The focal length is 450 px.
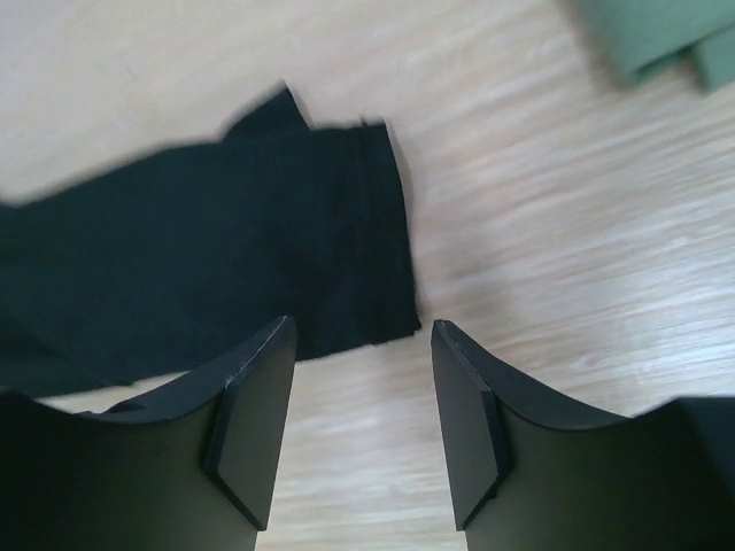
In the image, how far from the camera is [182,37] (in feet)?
0.919

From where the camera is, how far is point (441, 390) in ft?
0.434

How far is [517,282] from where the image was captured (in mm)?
195

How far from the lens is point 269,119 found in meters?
0.247

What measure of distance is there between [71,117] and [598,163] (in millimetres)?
340

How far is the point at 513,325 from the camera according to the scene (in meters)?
0.194

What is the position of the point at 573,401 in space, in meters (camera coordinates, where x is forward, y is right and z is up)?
(0.081, 0.037, -0.023)

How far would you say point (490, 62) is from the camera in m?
0.204

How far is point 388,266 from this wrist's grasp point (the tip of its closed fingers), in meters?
0.071

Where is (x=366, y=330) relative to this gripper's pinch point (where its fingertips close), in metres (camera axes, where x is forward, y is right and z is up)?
(0.069, 0.002, -0.009)

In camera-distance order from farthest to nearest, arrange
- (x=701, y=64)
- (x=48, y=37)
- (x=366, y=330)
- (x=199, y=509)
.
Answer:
(x=48, y=37)
(x=366, y=330)
(x=701, y=64)
(x=199, y=509)

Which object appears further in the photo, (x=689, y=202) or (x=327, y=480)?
(x=327, y=480)

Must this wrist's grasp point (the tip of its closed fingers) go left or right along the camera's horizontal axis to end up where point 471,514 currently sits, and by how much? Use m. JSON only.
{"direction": "right", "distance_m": 0.024}

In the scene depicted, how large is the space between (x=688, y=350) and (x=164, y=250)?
10.40 inches

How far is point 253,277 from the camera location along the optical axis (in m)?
0.244

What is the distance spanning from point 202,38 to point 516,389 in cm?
28.3

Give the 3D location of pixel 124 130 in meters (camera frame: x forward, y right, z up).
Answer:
(0.295, -0.162, 0.096)

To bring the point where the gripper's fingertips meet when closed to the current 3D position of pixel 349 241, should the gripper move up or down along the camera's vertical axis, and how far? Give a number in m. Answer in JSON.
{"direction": "up", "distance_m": 0.034}

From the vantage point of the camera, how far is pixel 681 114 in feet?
0.572

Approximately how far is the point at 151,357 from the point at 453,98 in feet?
0.731

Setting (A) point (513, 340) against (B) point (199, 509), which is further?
(A) point (513, 340)

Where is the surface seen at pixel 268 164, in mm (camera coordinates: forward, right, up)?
(239, -54, 59)

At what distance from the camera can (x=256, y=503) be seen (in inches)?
3.98

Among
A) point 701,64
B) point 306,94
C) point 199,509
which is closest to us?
point 199,509

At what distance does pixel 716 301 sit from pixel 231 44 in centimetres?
27.5

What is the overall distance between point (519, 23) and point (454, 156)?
0.214 ft

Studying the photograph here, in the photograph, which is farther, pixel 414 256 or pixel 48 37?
pixel 48 37
